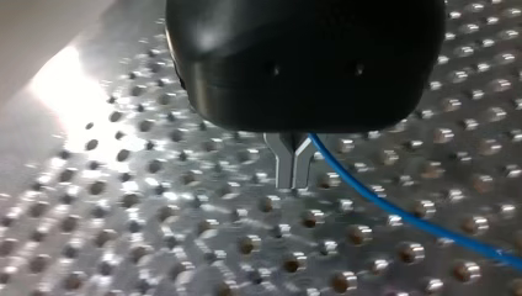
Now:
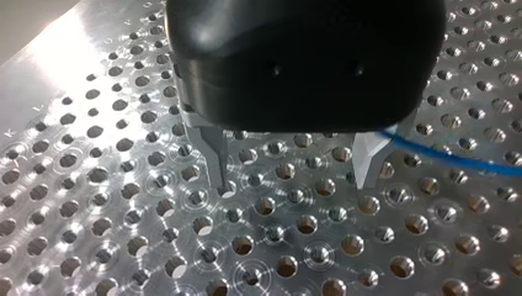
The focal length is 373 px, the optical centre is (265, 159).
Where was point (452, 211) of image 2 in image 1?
[509, 207]
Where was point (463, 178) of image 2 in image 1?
[514, 172]
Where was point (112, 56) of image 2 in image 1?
[129, 76]
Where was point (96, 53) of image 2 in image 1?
[112, 74]
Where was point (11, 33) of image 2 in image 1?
[20, 61]
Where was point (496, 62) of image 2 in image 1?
out of view
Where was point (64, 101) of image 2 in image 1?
[85, 126]
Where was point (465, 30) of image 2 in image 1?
[489, 20]
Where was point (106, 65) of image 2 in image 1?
[124, 86]
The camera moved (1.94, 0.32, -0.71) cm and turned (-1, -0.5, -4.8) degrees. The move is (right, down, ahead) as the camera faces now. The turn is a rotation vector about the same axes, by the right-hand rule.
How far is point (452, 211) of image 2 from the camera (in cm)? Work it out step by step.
In image 1: (509, 207)
Lens distortion: small
Without the rotation = (509, 207) rotated by (1, 0.5, 4.8) degrees = (508, 221)
Shift in x = 508 - 452 = 56 px
Pixels from centre = 508 - 265 = 243 px
Depth = (focal length * move right - pixels from centre * move ahead) / shift = (373 * 1.94 - 243 * (-0.71)) / 56 = (723.62 - (-172.53)) / 56 = 896.15 / 56 = 16.0 cm
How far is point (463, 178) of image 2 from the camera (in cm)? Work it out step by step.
In image 1: (514, 172)
Lens distortion: small
Without the rotation = (514, 172) rotated by (1, 0.5, 4.8) degrees = (517, 187)
Shift in x = 517 - 463 = 54 px
Pixels from centre = 517 - 265 = 252 px
Depth = (focal length * move right - pixels from centre * move ahead) / shift = (373 * 1.94 - 252 * (-0.71)) / 54 = (723.62 - (-178.92)) / 54 = 902.54 / 54 = 16.7 cm
